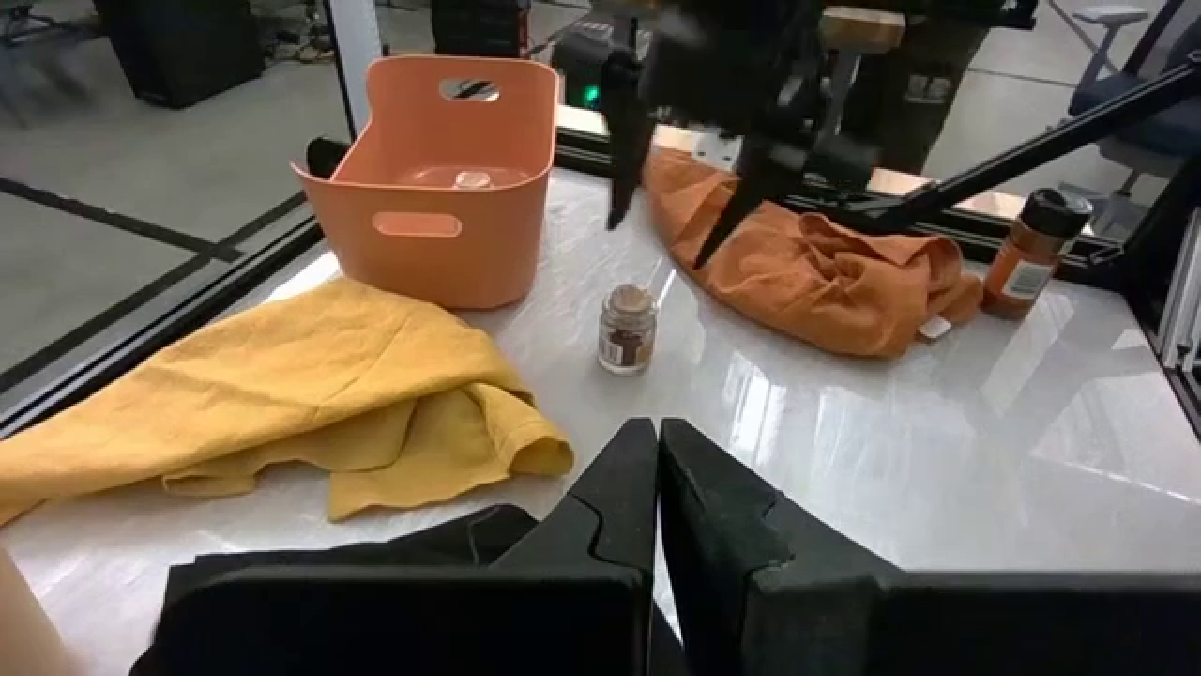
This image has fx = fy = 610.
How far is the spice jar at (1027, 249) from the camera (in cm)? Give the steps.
Real span ≈ 4.4 cm
Opposite edges: (1007, 237), (1054, 267)
Apparent span = √((1054 - 1007)² + (267 - 237)²) = 56 px
Depth = focal length × real span / apparent span = 610 × 4.4 / 56 = 47.9 cm
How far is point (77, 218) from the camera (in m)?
2.112
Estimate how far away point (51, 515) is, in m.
0.339
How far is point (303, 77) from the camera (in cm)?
328.1
